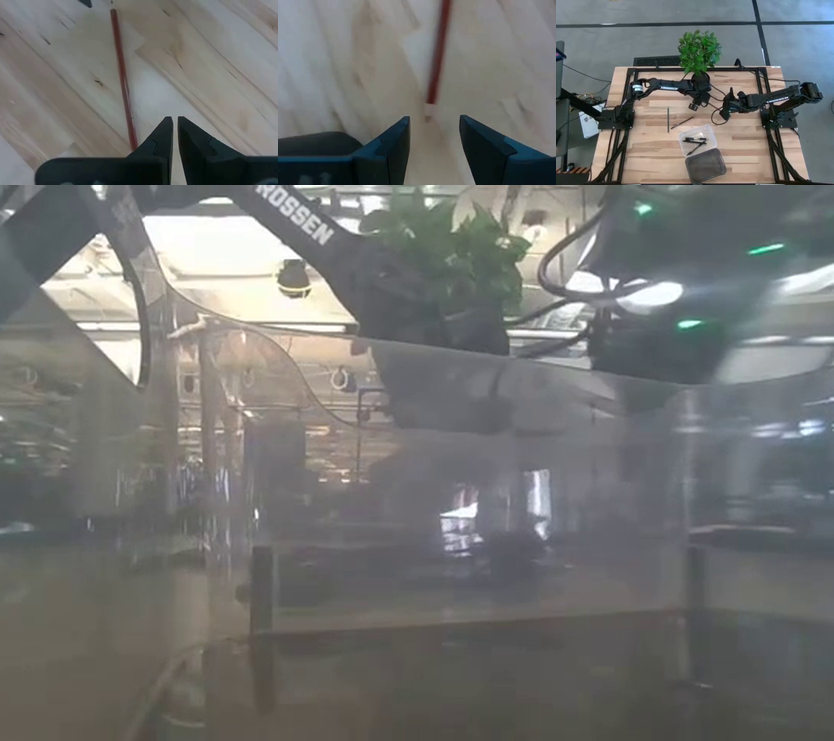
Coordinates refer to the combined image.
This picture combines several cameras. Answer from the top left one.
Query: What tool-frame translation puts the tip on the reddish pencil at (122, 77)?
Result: Travel 0.049 metres left, 0.008 metres up and 0.082 metres forward.
